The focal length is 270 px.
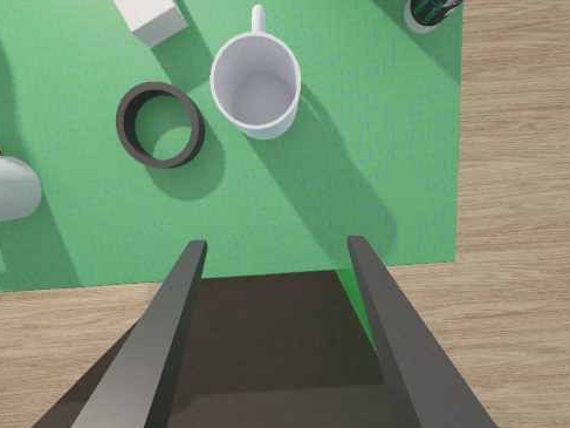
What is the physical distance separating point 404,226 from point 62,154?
43.3 cm

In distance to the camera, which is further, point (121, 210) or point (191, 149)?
point (121, 210)

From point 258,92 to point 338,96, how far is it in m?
0.10

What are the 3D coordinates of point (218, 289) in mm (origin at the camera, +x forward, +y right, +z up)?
(1090, -269, -303)

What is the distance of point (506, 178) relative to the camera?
1.14 meters

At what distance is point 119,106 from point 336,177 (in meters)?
0.26

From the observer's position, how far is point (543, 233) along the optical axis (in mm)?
1175

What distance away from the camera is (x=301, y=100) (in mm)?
320

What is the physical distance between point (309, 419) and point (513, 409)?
4.815 ft

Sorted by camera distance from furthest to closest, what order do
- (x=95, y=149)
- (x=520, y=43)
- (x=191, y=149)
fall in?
(x=520, y=43) > (x=95, y=149) > (x=191, y=149)

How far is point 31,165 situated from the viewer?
33.3 centimetres

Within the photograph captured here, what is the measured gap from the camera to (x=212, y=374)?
2.038 feet

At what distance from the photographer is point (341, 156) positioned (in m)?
0.33

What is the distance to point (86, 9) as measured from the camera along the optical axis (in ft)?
1.00

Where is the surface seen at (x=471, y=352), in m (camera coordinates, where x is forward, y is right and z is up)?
(1.266, 0.875, -0.648)

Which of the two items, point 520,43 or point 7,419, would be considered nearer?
point 520,43

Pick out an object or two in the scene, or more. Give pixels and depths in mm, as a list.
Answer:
- mug (256,81): 313 mm

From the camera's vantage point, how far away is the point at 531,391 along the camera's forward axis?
4.256 feet
